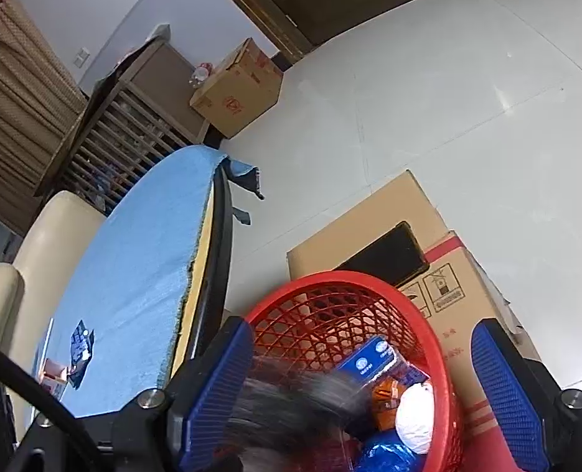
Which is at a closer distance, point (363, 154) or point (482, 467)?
point (482, 467)

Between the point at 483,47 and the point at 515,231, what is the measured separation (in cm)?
85.3

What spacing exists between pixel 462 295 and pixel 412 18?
1.89 m

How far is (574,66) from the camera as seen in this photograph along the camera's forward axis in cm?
84.7

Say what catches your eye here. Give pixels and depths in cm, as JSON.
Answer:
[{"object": "basket", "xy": [327, 284], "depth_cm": 31.5}, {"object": "flat cardboard box", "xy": [383, 228], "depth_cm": 47.2}]

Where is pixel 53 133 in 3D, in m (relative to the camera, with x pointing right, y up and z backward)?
(-2.204, 0.872, -2.901)

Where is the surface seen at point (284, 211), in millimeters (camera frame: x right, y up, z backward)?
(-28, 100, -1552)

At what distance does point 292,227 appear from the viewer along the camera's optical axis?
1.44 meters

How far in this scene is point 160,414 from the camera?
7.9cm

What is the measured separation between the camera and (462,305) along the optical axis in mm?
352

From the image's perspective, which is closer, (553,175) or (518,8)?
(553,175)

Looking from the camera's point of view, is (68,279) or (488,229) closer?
(488,229)

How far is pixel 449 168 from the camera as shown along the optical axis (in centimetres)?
103.5

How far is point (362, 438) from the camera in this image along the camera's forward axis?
29.8 cm

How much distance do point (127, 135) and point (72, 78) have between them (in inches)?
41.89

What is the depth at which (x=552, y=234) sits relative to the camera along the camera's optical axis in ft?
2.32

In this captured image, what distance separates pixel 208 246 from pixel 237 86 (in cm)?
203.1

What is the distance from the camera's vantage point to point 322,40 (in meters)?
2.37
